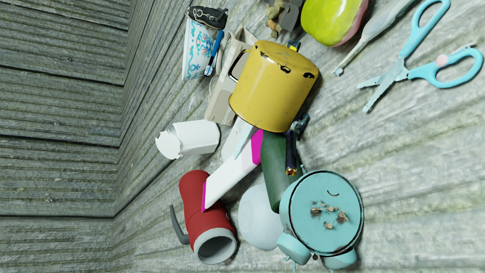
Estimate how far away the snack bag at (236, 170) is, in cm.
60.9
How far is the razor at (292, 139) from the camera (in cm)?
43.9
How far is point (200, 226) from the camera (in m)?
0.65
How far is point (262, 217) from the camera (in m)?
0.53
